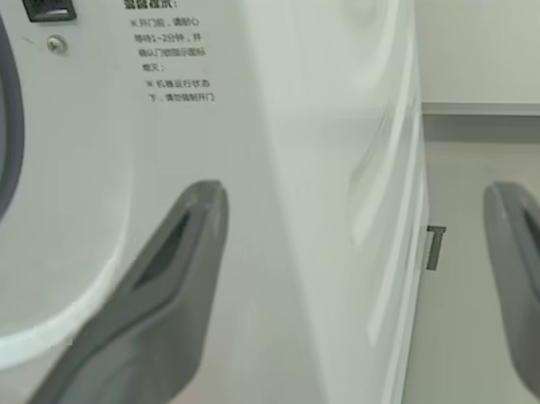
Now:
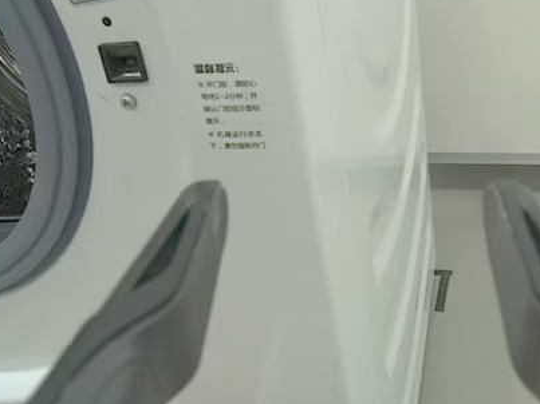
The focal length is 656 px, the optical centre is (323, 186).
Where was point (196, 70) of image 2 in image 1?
[126, 5]
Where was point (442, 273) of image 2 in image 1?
[435, 229]
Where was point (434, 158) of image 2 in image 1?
[428, 109]
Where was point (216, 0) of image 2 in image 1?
out of view
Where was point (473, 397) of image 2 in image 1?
[464, 361]
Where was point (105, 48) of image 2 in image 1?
out of view
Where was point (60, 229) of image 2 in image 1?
out of view
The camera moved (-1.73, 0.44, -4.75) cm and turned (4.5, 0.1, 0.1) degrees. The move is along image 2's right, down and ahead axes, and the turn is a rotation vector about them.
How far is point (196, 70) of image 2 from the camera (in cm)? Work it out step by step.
Same point in image 1: (126, 5)
Lens distortion: small
With the camera's turn undone = (126, 5) rotated by (-4.5, -0.1, -0.1) degrees = (128, 60)
Disparity in x = 128 − 196 = -68 px
Pixels from centre = 128 − 323 = -195 px
Depth = (focal length × move right − pixels from centre × move ahead) ÷ disparity = (656 × (-1.73) − (-195) × (-4.75)) ÷ (-68) = (-1134.88 − 926.25) ÷ (-68) = -2061.13 ÷ (-68) = 30.3 cm
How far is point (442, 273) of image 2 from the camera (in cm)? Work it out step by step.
Same point in image 1: (435, 229)
Lens distortion: small
With the camera's turn undone = (435, 229) rotated by (-4.5, -0.1, -0.1) degrees = (435, 281)
Disparity in y = 281 − 273 = 8 px, too small to triangulate
Depth by eye ≈ 90.8 cm
